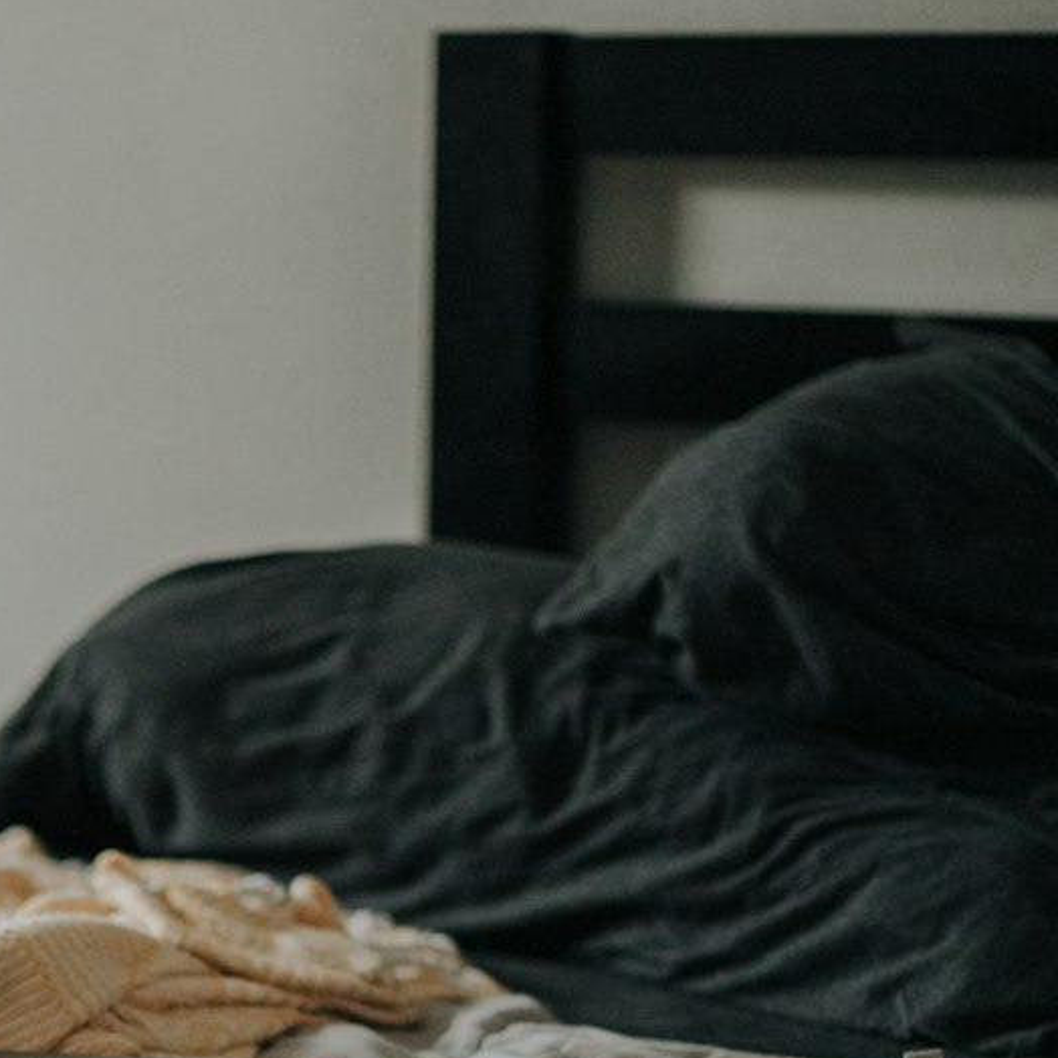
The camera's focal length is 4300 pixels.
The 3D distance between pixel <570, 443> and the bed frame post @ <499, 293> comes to 0.12 m.
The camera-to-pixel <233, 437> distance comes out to 3.28 m.
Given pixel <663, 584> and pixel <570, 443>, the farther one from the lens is pixel <570, 443>.
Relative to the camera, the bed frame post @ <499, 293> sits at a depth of 3.05 m.
